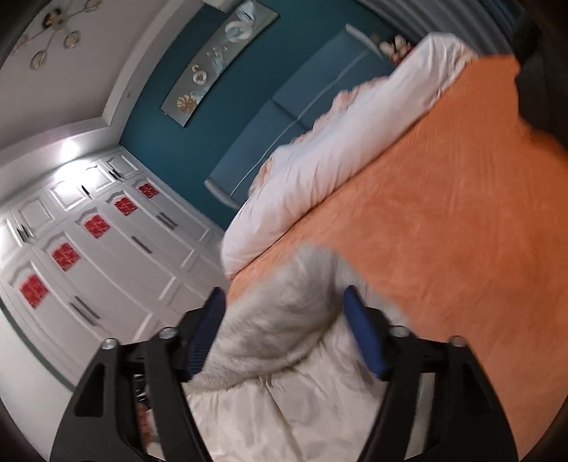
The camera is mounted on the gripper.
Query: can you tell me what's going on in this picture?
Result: a two-fingered gripper is over some crumpled pale fabric beside an orange-covered bed, in a tilted view of a bedroom with white wardrobes and a teal wall.
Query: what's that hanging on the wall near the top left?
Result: it's a rectangular decorative wall panel with round, shell-like shapes on it.
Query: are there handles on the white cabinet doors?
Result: yes, dark ones
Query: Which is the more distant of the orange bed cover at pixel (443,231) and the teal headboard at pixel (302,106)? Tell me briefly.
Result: It would be the teal headboard.
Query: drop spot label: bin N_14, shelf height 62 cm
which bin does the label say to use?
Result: bin N_14
